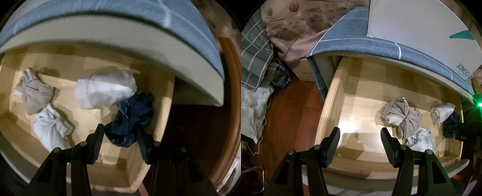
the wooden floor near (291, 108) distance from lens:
52.9 cm
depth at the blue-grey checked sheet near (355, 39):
11.2 cm
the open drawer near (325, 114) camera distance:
14.5 cm
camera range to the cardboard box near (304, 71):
48.1 cm
